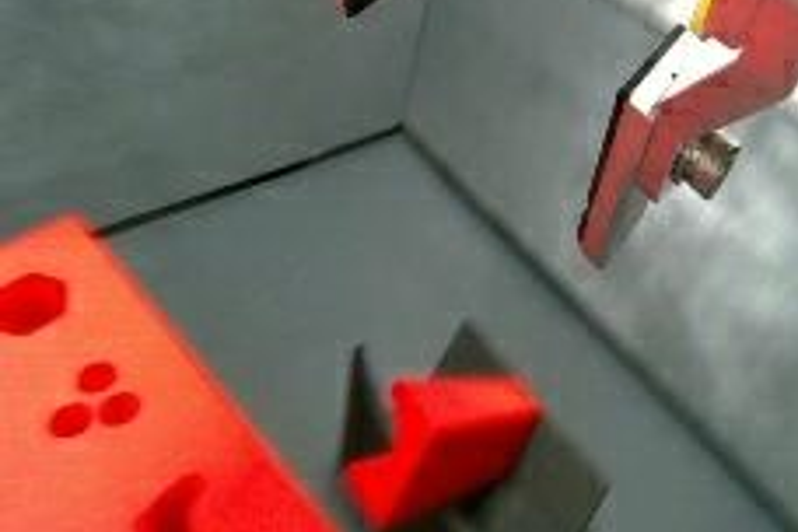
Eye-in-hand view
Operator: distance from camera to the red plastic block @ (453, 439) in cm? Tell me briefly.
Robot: About 22.4 centimeters from the camera.
